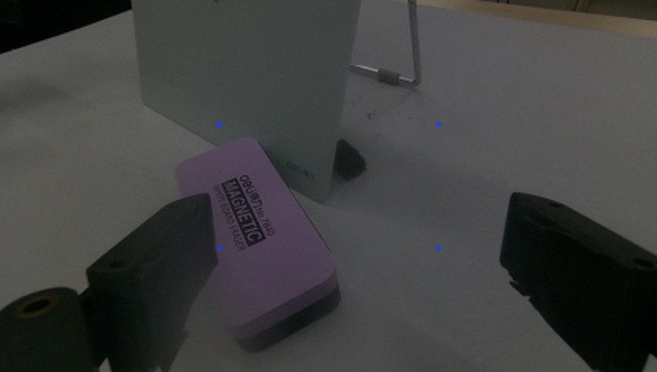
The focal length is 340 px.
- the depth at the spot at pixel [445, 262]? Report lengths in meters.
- 0.16 meters
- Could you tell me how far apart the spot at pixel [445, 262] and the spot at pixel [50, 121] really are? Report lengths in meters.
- 0.34 meters
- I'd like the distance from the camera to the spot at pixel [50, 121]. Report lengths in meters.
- 0.30 meters
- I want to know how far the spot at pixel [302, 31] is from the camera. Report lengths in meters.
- 0.17 meters
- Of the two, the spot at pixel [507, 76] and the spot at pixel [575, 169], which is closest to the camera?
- The spot at pixel [575, 169]
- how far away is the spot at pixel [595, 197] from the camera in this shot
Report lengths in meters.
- 0.18 meters
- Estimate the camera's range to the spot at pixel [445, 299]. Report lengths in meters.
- 0.15 meters
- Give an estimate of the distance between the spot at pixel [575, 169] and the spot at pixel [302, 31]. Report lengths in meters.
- 0.18 meters
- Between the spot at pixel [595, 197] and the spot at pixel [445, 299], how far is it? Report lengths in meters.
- 0.11 meters
